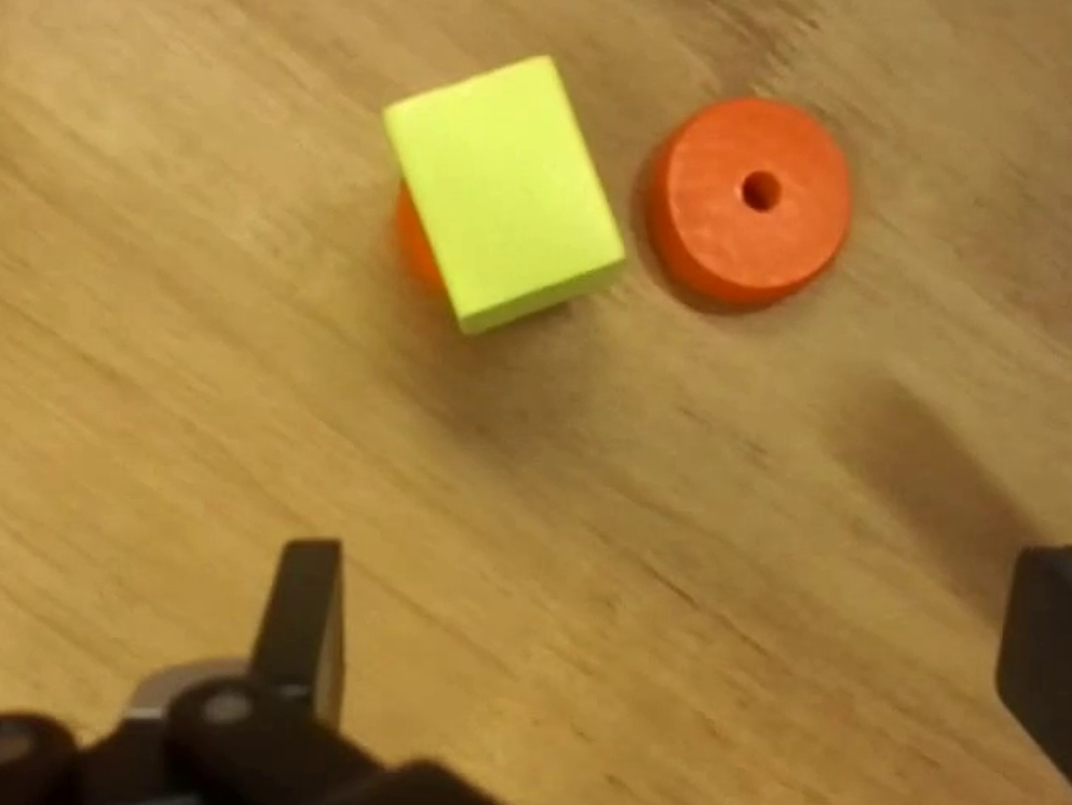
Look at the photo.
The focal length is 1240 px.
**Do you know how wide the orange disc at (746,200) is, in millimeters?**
37 millimeters.

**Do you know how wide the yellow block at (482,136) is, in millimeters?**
28 millimeters.

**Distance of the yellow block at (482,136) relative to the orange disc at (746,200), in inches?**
2.6 inches.

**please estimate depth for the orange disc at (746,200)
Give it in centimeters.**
23.1 centimeters.

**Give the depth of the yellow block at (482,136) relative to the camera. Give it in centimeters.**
18.7 centimeters.

